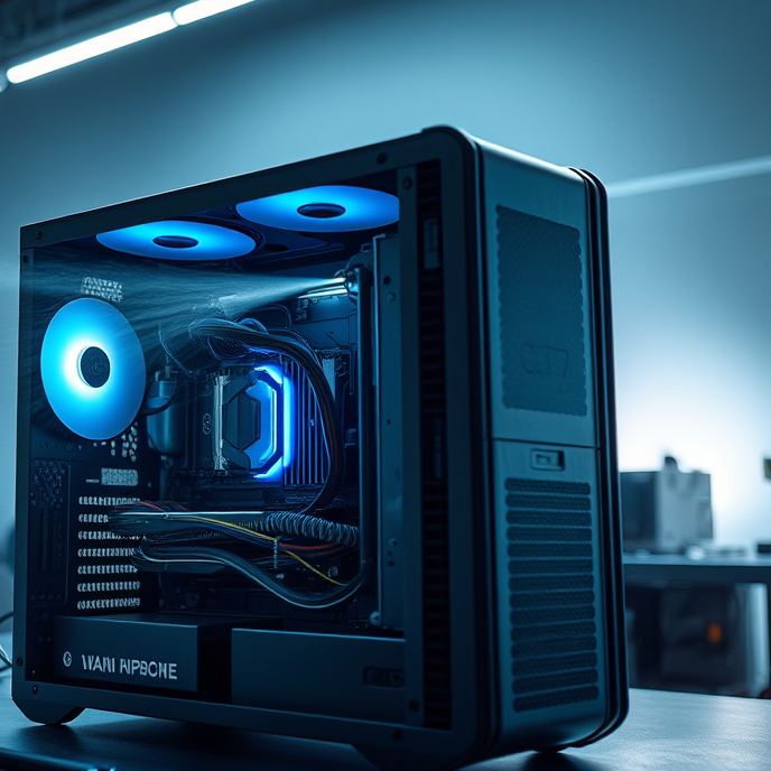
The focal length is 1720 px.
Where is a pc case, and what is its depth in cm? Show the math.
Location: (330, 458)
Opposite edges: (21, 481), (614, 435)
Span in pixels = sqrt((614 - 21)^2 + (481 - 435)^2) = 595 px
Real span: about 42.7 cm
Distance from the camera = focal length * real span / span in pixels = 1720 * 42.7 / 595 = 123.4 cm
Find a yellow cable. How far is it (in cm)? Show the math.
Location: (270, 539)
Opposite edges: (193, 516), (343, 583)
Span in pixels = sqrt((343 - 193)^2 + (583 - 516)^2) = 164 px
Real span: about 12.5 cm
Distance from the camera = focal length * real span / span in pixels = 1720 * 12.5 / 164 = 131.1 cm
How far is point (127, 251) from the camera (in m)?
1.405
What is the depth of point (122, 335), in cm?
142.0
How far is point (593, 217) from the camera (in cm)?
124.2
